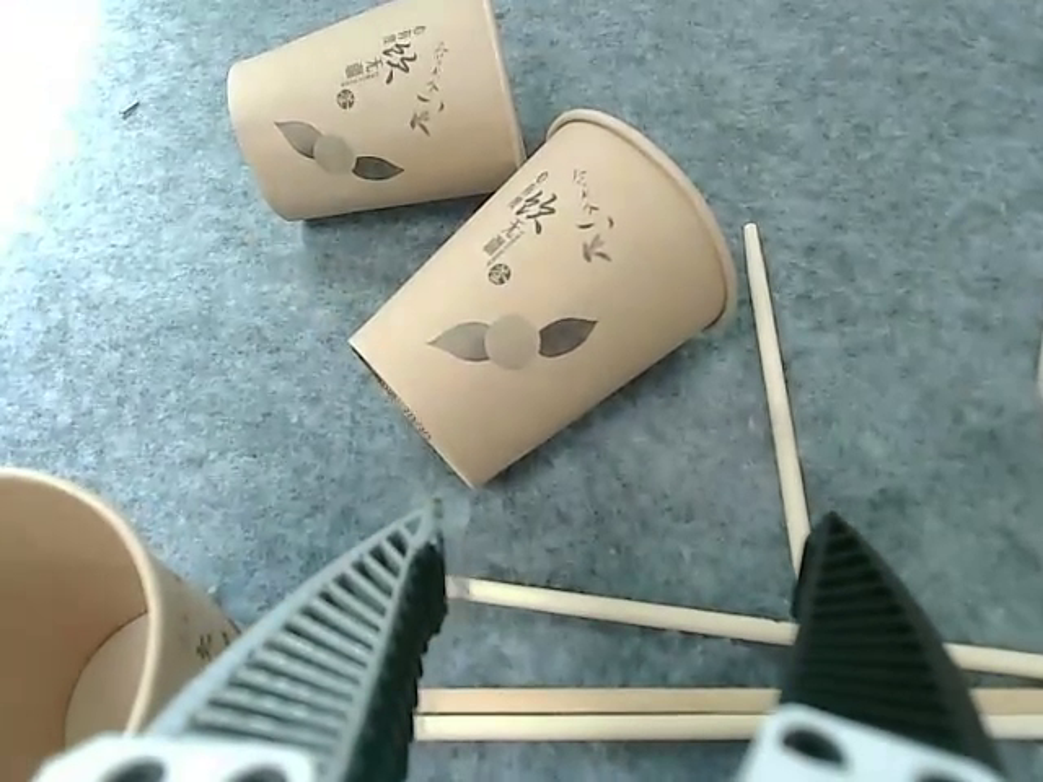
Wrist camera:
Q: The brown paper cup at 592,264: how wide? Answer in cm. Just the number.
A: 5.7
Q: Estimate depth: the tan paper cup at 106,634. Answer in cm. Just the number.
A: 18.7
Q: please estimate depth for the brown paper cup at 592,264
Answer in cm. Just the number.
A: 17.4
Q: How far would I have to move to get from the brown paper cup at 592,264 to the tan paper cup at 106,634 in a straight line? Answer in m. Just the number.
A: 0.152
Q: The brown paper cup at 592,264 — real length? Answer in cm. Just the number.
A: 8.4
